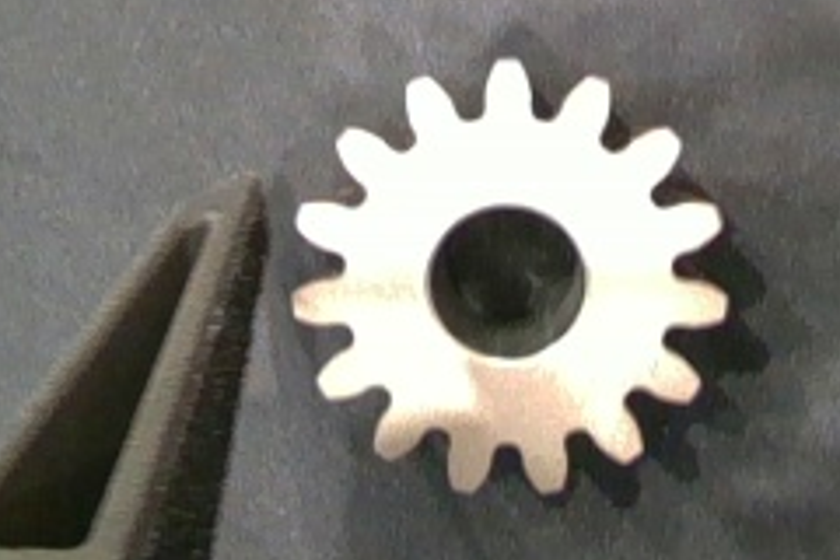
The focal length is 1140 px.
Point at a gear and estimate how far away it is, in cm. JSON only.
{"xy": [512, 299], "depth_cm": 13.3}
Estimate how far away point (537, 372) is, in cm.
10.8
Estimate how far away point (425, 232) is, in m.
0.11
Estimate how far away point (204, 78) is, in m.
0.13
